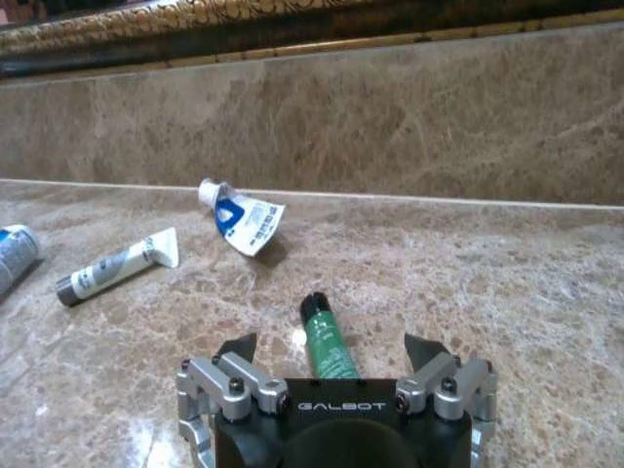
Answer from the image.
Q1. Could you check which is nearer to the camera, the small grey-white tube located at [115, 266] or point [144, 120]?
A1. The small grey-white tube located at [115, 266]

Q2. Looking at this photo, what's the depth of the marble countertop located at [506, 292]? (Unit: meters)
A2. About 0.252 meters

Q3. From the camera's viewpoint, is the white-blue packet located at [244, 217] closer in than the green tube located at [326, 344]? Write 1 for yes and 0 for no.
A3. 0

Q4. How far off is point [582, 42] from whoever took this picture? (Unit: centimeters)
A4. About 26.1 centimeters

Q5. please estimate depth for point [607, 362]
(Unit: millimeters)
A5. About 204 millimeters

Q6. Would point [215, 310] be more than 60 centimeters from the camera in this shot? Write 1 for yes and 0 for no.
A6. 0

